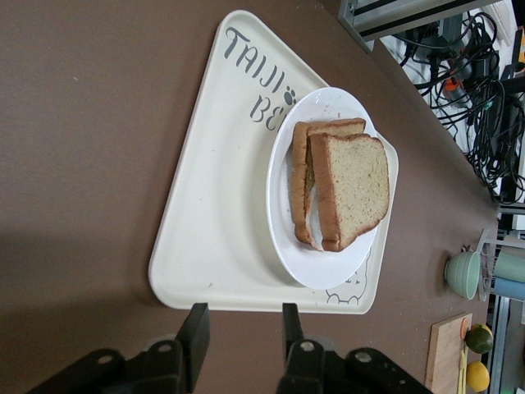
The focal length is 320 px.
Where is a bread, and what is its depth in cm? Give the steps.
Position in the image: (350, 164)
Edge pixels: (346, 136), (358, 235)
Apparent size = √((358 − 346)² + (235 − 136)²) = 100 px
Real size ≈ 11.0 cm
Distance = focal length × real size ÷ apparent size = 320 × 11.0 ÷ 100 = 35.2 cm
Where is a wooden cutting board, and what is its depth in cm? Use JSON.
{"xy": [447, 342], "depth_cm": 81.1}
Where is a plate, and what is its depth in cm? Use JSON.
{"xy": [317, 270], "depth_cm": 36.7}
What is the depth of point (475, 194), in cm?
98.5
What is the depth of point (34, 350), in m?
0.191
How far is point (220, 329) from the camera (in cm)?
29.3
